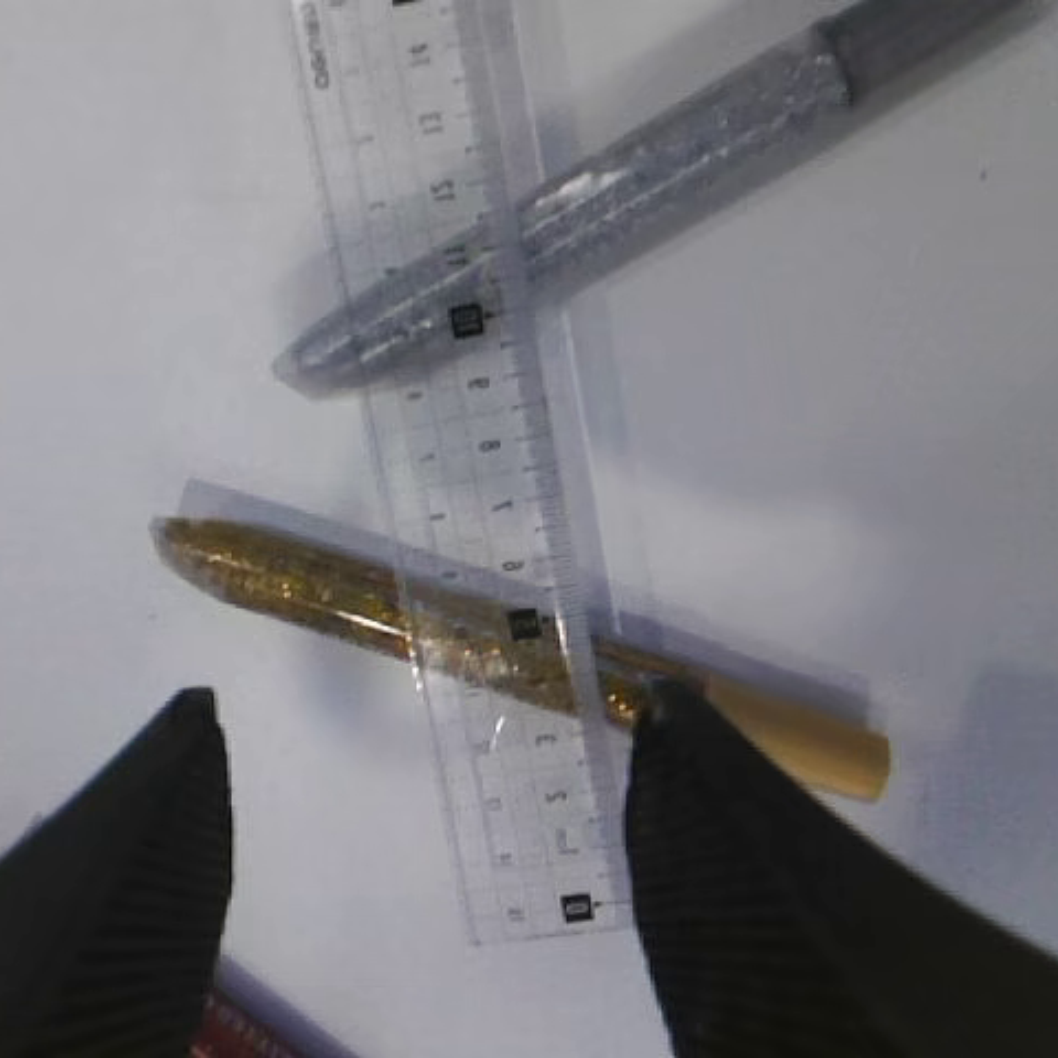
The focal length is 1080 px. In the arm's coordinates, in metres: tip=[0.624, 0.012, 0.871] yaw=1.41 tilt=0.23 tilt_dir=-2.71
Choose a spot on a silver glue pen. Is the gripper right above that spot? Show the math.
Silver glue pen: at (651, 186)
Spot straight below the gripper: (469, 543)
Gap right in the picture ~ 0.029 m
Gap up in the picture ~ 0.059 m
Picture right, in the arm's axes = (cos(yaw), sin(yaw)) = (cos(1.41), sin(1.41)) = (0.160, 0.987)
Picture up, in the arm's axes = (-sin(yaw), cos(yaw)) = (-0.987, 0.160)
Move = gap right * picture right + gap up * picture up = 0.029 * (0.160, 0.987) + 0.059 * (-0.987, 0.160) = (-0.054, 0.038) m
Target = tip + move = (0.624, 0.012) + (-0.054, 0.038) = (0.570, 0.050) m
Distance to move = sqrt((-0.054)**2 + 0.038**2) = 0.066 m
Lined up (within 0.02 m)? 0.066 >= 0.02, so no
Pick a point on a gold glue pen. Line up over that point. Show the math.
Gold glue pen: at (322, 591)
Spot straight below the gripper: (469, 543)
Gap right in the picture ~ -0.024 m
Gap up in the picture ~ -0.008 m
Picture right, in the arm's axes = (cos(yaw), sin(yaw)) = (cos(1.41), sin(1.41)) = (0.160, 0.987)
Picture up, in the arm's axes = (-sin(yaw), cos(yaw)) = (-0.987, 0.160)
Move = gap right * picture right + gap up * picture up = -0.024 * (0.160, 0.987) + (-0.008) * (-0.987, 0.160) = (0.004, -0.025) m
Target = tip + move = (0.624, 0.012) + (0.004, -0.025) = (0.628, -0.013) m
Distance to move = sqrt(0.004**2 + (-0.025)**2) = 0.025 m
Lined up already (within 0.02 m)? 0.025 >= 0.02, so no
